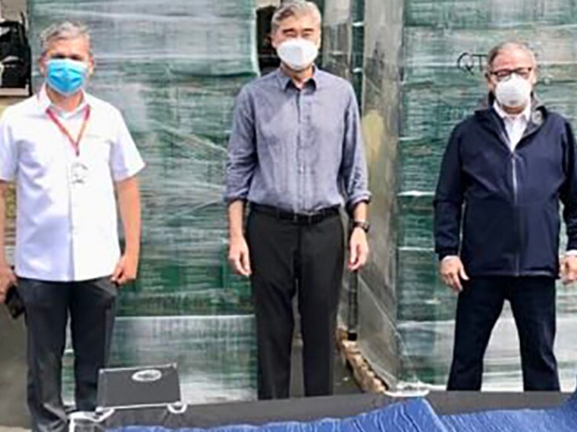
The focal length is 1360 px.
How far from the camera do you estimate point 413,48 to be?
6.23 m

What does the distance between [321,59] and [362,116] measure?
1489 millimetres

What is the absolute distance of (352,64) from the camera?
7.70m

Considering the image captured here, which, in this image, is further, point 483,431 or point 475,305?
point 475,305

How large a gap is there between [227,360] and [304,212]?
1.38m

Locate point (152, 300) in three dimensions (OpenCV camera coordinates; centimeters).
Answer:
(-66, 41, 661)

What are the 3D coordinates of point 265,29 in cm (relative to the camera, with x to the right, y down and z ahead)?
(-42, -349, 2577)

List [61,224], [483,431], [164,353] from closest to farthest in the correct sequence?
[483,431], [61,224], [164,353]

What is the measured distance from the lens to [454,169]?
563 cm

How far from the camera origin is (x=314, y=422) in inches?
186

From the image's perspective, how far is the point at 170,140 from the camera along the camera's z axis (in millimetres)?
6488

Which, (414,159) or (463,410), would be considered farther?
(414,159)

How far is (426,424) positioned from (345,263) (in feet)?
5.80

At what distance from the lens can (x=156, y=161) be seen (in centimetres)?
650

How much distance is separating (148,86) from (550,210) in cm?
204

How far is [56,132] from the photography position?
18.0 ft

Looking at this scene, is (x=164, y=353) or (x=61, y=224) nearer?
(x=61, y=224)

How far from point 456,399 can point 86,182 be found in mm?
1737

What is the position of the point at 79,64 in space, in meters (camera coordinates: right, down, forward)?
(-0.82, -0.60, 5.44)

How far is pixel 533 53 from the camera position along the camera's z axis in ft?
20.1

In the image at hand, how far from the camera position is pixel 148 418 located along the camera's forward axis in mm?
4789

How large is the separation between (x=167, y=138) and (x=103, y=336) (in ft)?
3.81

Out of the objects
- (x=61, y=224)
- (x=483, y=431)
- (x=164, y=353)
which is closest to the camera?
(x=483, y=431)
